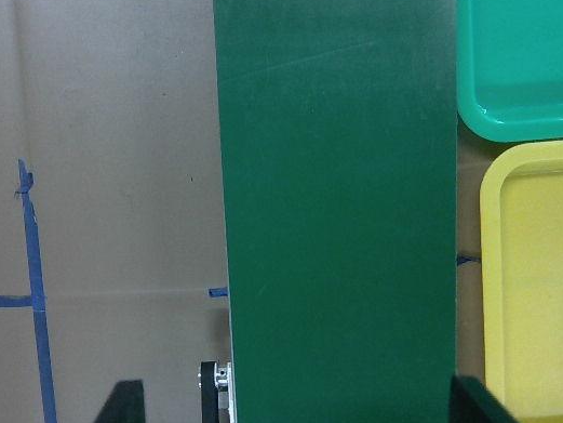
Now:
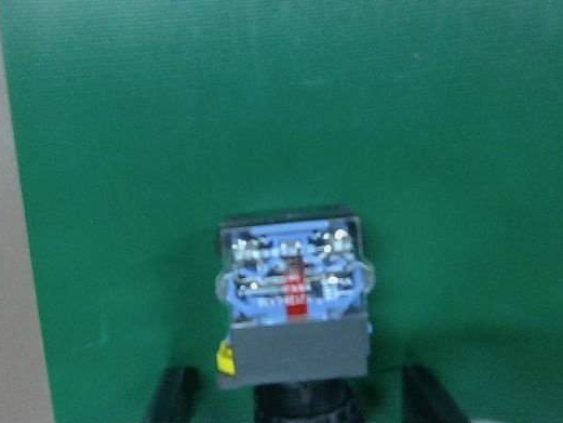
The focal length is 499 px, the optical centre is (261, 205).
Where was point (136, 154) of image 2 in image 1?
[267, 19]
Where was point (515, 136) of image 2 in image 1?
[432, 18]
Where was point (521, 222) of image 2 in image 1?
[433, 57]
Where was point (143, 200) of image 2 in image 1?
[269, 40]
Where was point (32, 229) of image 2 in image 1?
[218, 52]
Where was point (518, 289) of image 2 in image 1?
[432, 87]
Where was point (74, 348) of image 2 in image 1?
[232, 109]
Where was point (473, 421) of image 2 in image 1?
on the gripper
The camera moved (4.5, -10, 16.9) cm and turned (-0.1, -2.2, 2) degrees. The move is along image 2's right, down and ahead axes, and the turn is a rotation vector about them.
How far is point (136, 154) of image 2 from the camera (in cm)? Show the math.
Match in image 1: (267, 19)
Lens distortion: small
Without the rotation = (267, 19) rotated by (0.1, 2.2, -2) degrees = (280, 17)
Shift in x = 280 - 136 = 144 px
Pixels from centre = 280 - 261 = 19 px
Depth = (focal length × move right - pixels from centre × move ahead) / shift = (499 × 4.5 - 19 × 16.9) / 144 = (2245.5 - 321.1) / 144 = 1924.4 / 144 = 13.4 cm
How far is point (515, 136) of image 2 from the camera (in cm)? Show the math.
Match in image 1: (432, 18)
Lens distortion: small
Without the rotation = (432, 18) rotated by (0.1, 2.2, -2) degrees = (447, 8)
Shift in y = 8 - 136 = -128 px
Pixels from centre = 8 - 205 = -197 px
Depth = (focal length × move down - pixels from centre × move ahead) / shift = (499 × (-10) - (-197) × 16.9) / (-128) = (-4990 - (-3329.3)) / (-128) = -1660.7 / (-128) = 13.0 cm
